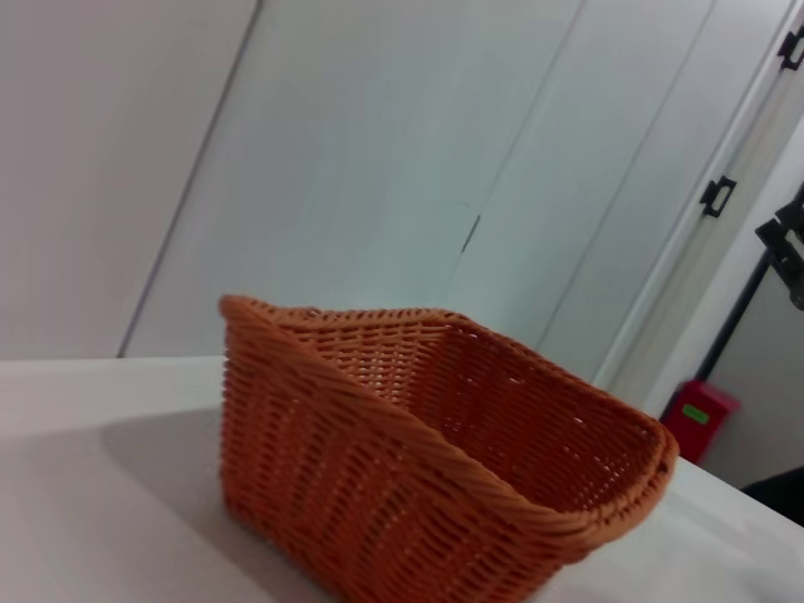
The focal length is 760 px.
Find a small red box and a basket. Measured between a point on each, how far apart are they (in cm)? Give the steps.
Small red box: pixel (696, 413), depth ≈ 181.6 cm
Basket: pixel (411, 452), depth ≈ 29.1 cm
Offset across the image ≈ 73.4 cm
Depth offset = 181.6 − 29.1 = 152.5 cm
Straight-line distance = √(offset across the image² + depth offset²) = √(73.4² + 152.5²) = 169.2 cm
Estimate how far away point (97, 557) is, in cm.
29.7
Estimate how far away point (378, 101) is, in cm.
54.2
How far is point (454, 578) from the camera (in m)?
0.29
